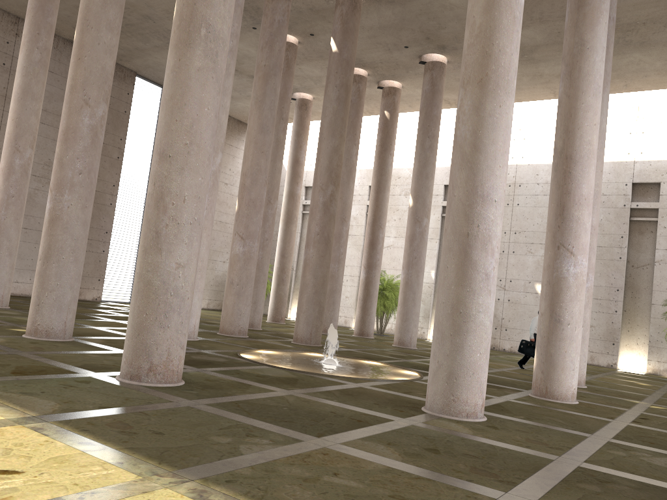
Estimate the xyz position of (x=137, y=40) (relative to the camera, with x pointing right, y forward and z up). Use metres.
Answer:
(-7.69, 22.68, 8.25)

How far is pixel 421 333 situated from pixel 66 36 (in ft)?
64.8

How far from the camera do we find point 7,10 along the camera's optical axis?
21.4m

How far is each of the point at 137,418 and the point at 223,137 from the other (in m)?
9.69

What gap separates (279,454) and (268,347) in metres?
9.37

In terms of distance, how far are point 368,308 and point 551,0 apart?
12413mm

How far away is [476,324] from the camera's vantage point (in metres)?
7.73

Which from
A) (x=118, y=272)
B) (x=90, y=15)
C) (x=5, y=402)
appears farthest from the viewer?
(x=118, y=272)

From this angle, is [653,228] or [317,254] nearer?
[317,254]

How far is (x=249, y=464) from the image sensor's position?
457 cm

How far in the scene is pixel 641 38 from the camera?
1785 cm

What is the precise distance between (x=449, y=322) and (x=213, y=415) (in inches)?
134

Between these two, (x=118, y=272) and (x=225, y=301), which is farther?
(x=118, y=272)

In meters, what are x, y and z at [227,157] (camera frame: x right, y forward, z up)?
(-5.77, 31.27, 4.99)

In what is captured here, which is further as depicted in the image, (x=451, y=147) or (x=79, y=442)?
(x=451, y=147)

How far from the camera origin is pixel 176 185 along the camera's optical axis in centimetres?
757

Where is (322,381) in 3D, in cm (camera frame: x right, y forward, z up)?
(-19, 951, -217)

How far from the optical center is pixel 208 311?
2857 centimetres

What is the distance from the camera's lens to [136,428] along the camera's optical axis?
5.24m

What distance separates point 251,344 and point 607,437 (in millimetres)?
8772

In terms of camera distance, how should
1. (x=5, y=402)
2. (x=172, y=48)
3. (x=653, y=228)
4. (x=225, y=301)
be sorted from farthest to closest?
(x=653, y=228)
(x=225, y=301)
(x=172, y=48)
(x=5, y=402)

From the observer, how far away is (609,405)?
10939 millimetres

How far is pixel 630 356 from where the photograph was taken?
73.1ft
